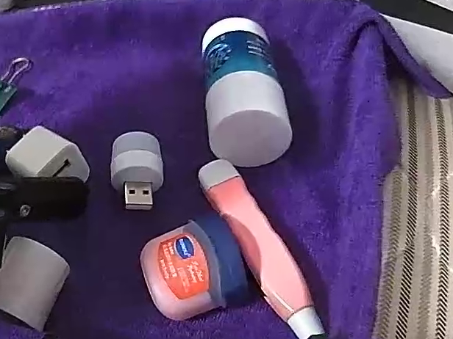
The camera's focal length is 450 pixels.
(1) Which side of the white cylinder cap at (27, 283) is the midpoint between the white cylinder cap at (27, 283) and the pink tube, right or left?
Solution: Right.
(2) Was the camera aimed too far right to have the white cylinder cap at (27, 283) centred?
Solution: Yes.
